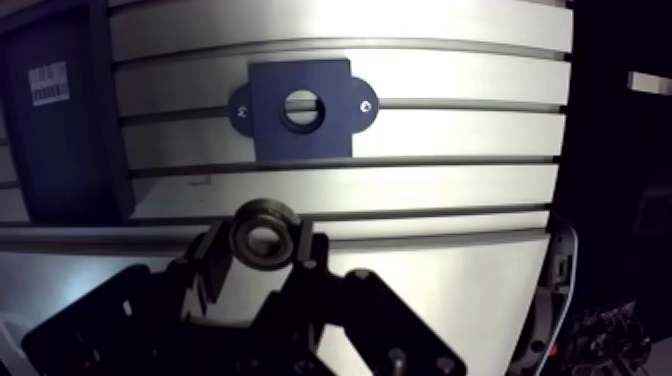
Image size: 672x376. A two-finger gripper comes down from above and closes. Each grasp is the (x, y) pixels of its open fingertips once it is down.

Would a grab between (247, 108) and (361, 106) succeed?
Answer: Yes

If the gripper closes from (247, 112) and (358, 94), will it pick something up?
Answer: Yes

